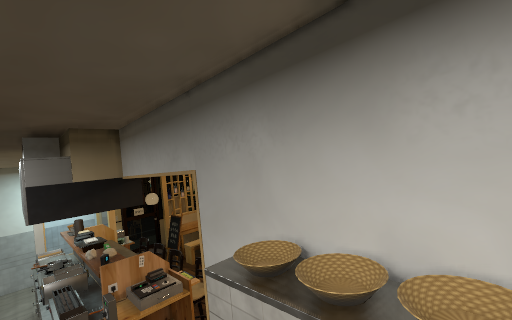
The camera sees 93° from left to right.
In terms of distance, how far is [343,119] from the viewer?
0.68 m

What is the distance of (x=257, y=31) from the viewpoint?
2.479 feet

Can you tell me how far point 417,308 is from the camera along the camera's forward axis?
460 mm

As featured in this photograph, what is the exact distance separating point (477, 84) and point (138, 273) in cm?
293.5

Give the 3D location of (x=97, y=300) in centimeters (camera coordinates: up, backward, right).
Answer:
(-153.5, -266.4, -173.2)

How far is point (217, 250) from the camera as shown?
115.5cm

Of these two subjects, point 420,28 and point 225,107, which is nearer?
point 420,28

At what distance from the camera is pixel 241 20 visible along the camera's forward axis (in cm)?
69.0

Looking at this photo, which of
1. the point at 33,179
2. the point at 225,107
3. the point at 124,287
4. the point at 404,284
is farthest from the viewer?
the point at 124,287

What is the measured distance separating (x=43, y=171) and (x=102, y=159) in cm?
37.7

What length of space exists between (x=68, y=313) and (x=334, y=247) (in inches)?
105.58

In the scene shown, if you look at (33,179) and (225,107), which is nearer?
(225,107)

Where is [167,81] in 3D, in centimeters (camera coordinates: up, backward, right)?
(35.4, -110.0, -39.9)

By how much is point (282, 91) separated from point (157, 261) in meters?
2.55

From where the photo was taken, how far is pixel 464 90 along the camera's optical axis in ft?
1.62

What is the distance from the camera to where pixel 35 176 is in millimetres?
1714

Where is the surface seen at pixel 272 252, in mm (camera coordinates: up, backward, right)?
(-311, -819, 55)

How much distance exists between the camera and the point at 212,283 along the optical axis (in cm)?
120.1

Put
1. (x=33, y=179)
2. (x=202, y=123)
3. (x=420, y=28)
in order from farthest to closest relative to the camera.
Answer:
1. (x=33, y=179)
2. (x=202, y=123)
3. (x=420, y=28)

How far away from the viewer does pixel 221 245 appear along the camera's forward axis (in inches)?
44.45

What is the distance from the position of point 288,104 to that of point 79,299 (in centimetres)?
307.8

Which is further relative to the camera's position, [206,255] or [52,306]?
[52,306]

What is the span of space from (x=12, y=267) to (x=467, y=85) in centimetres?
737.6
